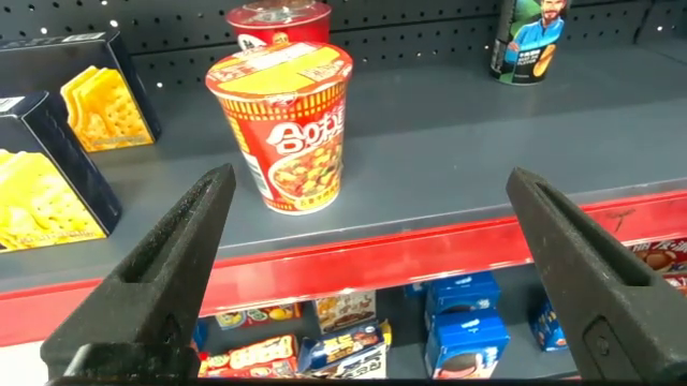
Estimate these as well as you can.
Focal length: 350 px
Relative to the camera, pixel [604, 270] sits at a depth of 8 centimetres.
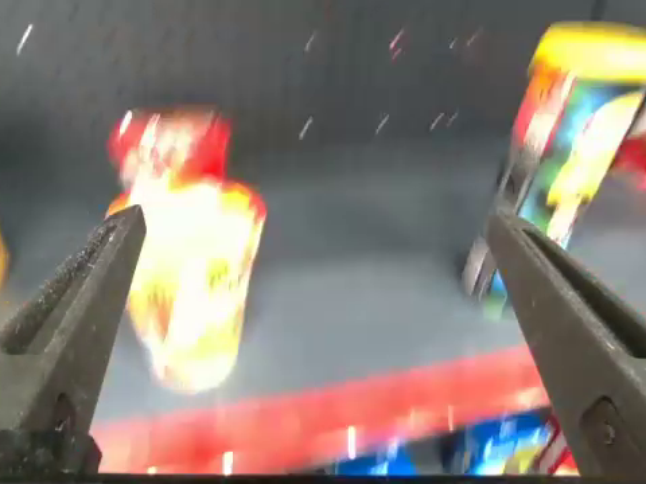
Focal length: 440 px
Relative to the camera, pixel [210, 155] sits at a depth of 38 centimetres.
